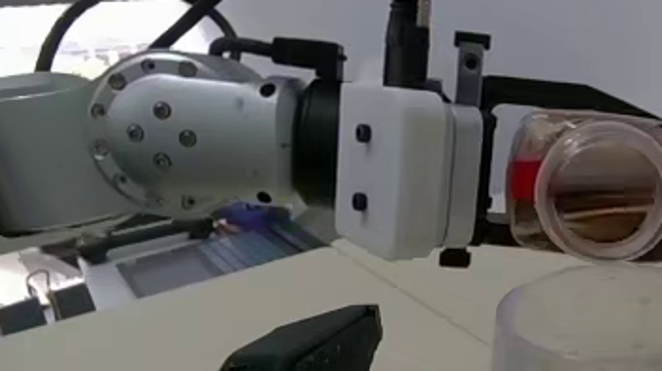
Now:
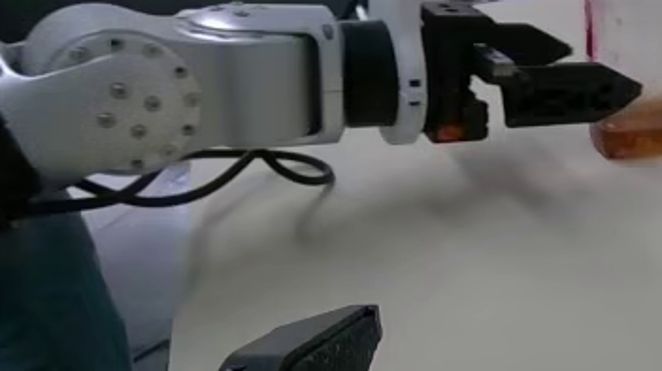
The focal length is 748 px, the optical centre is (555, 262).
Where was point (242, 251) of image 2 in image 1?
out of view
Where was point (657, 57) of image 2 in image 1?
out of view
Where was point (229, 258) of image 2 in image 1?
out of view
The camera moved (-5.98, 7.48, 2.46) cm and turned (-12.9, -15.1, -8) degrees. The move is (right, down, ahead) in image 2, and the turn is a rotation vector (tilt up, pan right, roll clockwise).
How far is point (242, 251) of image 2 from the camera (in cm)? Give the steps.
Same point in image 1: out of view, so can't triangulate
Depth by eye ~ 35.0 cm
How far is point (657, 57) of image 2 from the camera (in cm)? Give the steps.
Same point in image 1: out of view, so can't triangulate
Depth by eye ~ 36.2 cm
